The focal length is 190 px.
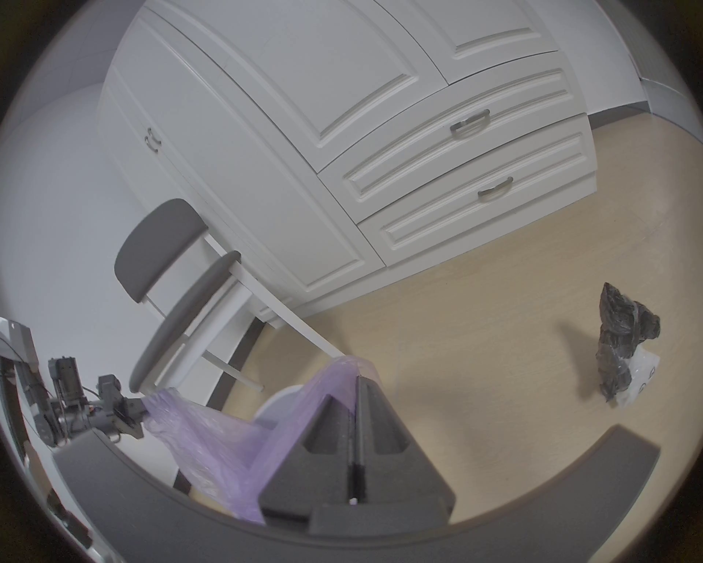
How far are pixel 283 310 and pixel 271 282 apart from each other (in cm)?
45.1

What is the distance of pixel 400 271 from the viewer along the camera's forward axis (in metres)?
0.647

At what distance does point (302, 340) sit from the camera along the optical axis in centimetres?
80.6

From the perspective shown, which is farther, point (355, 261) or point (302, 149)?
point (355, 261)

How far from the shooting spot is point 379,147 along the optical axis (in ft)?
1.311

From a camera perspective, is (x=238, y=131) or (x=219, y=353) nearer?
(x=238, y=131)

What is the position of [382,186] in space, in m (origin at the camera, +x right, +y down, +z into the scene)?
(0.082, -0.253, 0.465)

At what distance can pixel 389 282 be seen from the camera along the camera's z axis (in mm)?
687

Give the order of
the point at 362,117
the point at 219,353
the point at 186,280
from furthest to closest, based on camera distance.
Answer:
the point at 219,353 > the point at 186,280 > the point at 362,117

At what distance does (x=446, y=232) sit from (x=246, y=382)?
924 mm

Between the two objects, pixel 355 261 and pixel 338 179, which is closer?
pixel 338 179

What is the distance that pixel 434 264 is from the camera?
1.988 ft

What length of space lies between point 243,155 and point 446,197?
23.42 inches

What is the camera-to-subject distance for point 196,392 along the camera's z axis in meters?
0.750

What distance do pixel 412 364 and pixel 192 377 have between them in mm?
1104

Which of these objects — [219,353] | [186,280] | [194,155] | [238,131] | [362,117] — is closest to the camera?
[362,117]

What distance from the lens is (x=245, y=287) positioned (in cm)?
35.2

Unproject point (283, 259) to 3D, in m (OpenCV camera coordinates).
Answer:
(-0.259, -0.085, 0.695)

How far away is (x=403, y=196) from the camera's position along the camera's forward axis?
0.476 metres

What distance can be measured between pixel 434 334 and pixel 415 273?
0.262 m

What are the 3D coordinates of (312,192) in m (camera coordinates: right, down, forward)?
(-0.113, -0.256, 0.509)

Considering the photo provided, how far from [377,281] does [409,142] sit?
1.509 ft

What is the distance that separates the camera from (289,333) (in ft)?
3.052
